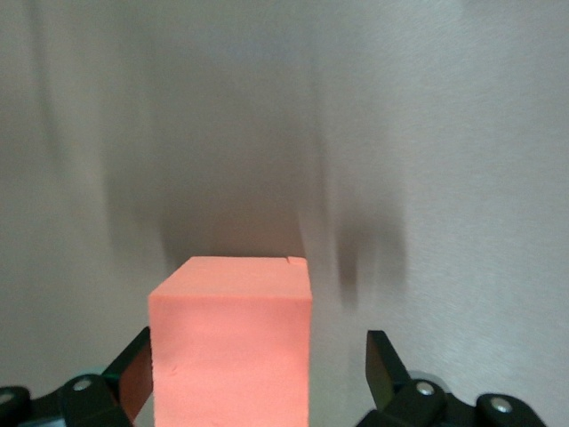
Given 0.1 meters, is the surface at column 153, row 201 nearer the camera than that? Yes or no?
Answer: No
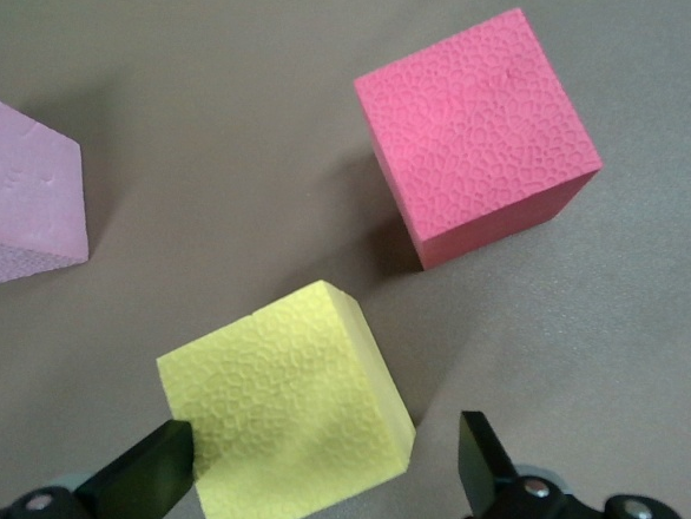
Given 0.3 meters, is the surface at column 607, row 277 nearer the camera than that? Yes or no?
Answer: Yes
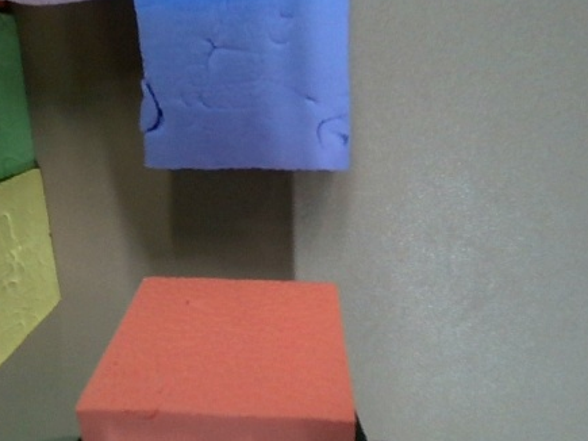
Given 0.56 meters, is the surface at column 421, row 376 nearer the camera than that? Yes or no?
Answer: Yes
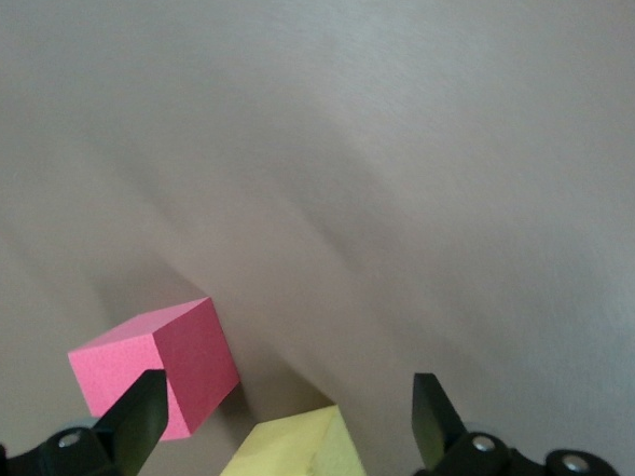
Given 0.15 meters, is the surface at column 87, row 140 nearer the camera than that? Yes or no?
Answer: No
